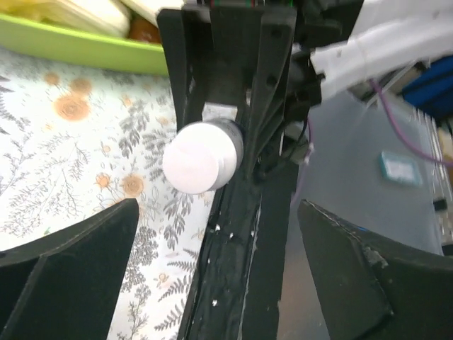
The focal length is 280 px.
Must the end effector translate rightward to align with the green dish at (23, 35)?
Nope
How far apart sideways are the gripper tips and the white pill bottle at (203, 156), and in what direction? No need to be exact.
Left by 1 cm
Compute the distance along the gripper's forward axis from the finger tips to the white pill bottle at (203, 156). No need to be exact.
4 cm
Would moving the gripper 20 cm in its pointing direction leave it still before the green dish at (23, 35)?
Yep
